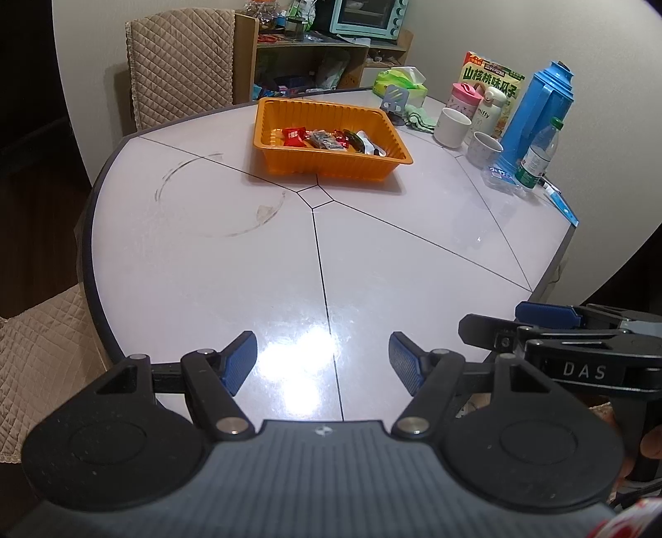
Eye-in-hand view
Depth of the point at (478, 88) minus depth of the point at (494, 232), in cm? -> Approximately 20.3 cm
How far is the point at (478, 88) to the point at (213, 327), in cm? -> Approximately 94.1 cm
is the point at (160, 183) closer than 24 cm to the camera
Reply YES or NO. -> NO
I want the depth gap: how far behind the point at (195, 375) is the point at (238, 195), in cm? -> Approximately 39.4 cm
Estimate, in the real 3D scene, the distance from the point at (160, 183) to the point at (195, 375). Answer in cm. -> Approximately 48.5 cm
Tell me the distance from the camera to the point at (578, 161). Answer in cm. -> Approximately 90.0 cm
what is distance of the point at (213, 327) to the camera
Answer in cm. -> Approximately 33.9 cm
